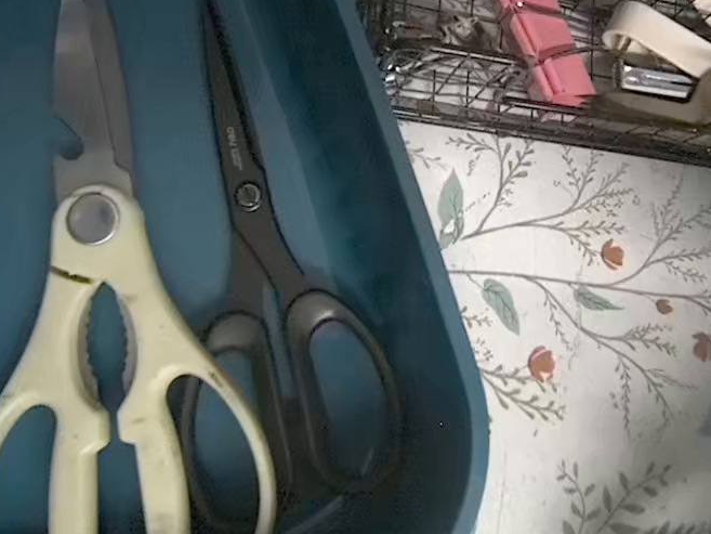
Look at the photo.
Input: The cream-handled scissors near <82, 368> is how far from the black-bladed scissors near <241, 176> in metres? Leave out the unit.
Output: 0.07
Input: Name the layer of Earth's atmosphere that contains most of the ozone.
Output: The stratosphere
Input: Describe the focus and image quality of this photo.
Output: Slightly soft and grainy
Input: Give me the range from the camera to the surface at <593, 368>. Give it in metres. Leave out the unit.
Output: 0.29
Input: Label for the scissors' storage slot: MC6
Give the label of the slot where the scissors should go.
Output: The scissors should go in the slot labelled MC6.
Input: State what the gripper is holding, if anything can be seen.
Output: Nothing; no gripper is visible
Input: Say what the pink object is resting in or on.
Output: The pink object is in the black wire basket.
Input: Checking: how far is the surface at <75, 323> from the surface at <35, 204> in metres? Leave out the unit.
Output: 0.04
